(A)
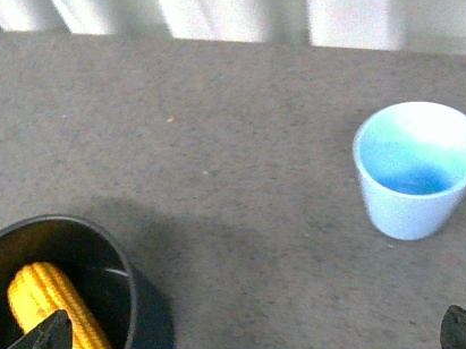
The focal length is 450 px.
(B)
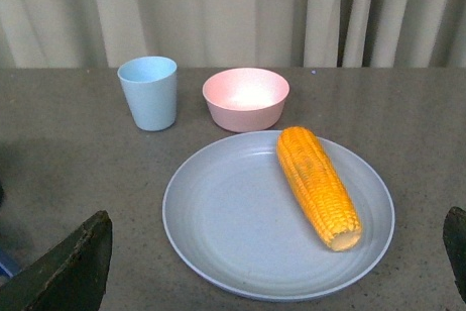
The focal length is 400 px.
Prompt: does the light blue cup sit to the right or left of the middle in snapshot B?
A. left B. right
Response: A

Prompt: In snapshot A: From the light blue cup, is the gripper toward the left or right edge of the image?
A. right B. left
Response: B

